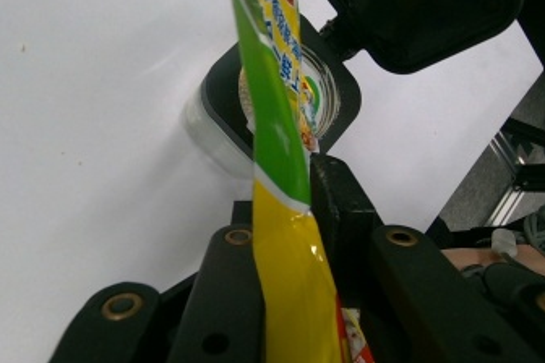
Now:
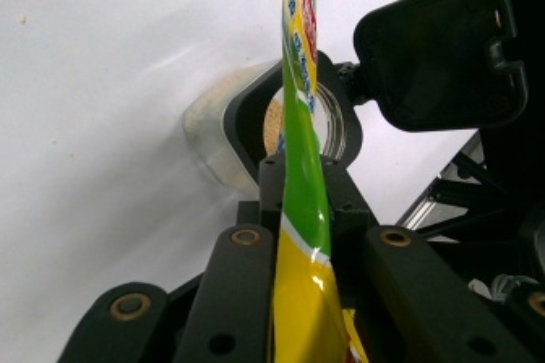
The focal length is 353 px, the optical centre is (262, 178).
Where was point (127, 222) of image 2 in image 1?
[142, 224]
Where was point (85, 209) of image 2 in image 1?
[99, 214]
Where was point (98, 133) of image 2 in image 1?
[102, 140]
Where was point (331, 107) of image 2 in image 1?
[319, 68]
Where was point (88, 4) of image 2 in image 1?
[78, 23]
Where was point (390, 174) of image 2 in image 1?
[429, 146]
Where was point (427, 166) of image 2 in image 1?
[475, 132]
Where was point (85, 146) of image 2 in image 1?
[91, 154]
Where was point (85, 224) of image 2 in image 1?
[101, 228]
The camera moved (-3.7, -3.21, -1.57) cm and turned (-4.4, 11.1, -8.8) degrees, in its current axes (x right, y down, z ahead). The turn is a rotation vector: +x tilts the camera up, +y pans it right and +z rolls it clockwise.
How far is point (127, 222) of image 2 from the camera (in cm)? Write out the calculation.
Same point in image 1: (142, 224)
Lens distortion: small
Corrected for the turn = (142, 224) rotated by (4.4, -11.1, 8.8) degrees = (56, 174)
Shift in x = 56 - 127 = -71 px
Pixels from centre = 56 - 262 = -206 px
Depth = (focal length × move right - pixels from centre × move ahead) / shift = (353 × (-3.7) - (-206) × (-1.57)) / (-71) = (-1306.1 - 323.42) / (-71) = -1629.52 / (-71) = 23.0 cm
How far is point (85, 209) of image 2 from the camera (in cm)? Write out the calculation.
Same point in image 1: (99, 214)
Lens distortion: small
Corrected for the turn = (99, 214) rotated by (4.4, -11.1, 8.8) degrees = (5, 155)
Shift in x = 5 - 85 = -80 px
Pixels from centre = 5 - 262 = -257 px
Depth = (focal length × move right - pixels from centre × move ahead) / shift = (353 × (-3.7) - (-257) × (-1.57)) / (-80) = (-1306.1 - 403.49) / (-80) = -1709.59 / (-80) = 21.4 cm
